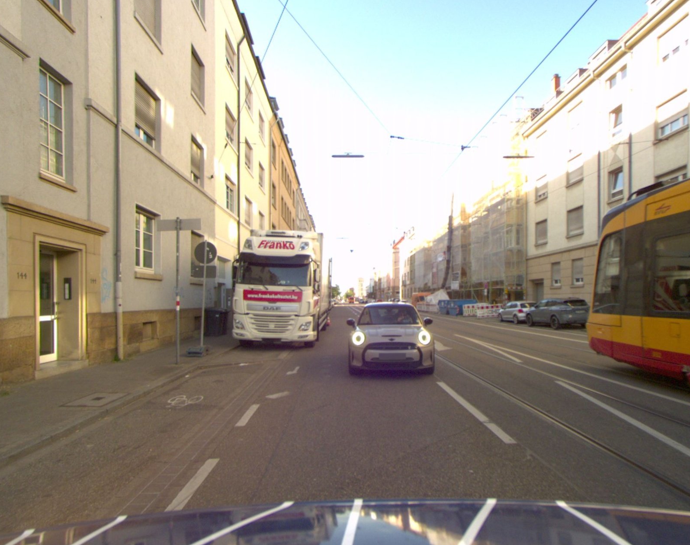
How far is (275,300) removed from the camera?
37.5ft

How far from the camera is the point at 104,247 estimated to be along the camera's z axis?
9.05 meters

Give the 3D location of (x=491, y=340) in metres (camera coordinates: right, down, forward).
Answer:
(5.73, 2.64, 14.91)

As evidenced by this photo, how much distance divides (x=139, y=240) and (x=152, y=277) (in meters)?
1.17

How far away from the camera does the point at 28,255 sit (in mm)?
6847

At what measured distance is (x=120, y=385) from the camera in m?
7.26

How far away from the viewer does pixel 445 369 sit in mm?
8856

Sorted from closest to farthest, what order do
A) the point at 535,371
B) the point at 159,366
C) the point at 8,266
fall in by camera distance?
the point at 8,266 < the point at 535,371 < the point at 159,366

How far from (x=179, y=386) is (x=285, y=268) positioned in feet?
16.4

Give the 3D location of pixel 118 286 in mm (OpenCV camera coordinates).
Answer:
(-5237, 359, 9353)

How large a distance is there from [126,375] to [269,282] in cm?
467

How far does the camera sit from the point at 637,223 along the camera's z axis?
6803 mm

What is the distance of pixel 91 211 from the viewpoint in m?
8.63

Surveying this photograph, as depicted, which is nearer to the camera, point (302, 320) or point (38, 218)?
point (38, 218)

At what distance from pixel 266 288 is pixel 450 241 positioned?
1439 inches

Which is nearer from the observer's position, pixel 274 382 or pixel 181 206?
pixel 274 382

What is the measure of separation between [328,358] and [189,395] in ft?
15.2

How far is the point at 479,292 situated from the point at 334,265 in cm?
2442

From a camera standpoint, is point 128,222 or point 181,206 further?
point 181,206

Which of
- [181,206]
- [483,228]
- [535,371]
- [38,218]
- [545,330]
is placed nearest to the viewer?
[38,218]

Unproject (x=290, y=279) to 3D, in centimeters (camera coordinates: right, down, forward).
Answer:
(-156, 23, 1169)

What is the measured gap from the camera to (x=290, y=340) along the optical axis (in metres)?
11.4

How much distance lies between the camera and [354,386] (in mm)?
7390
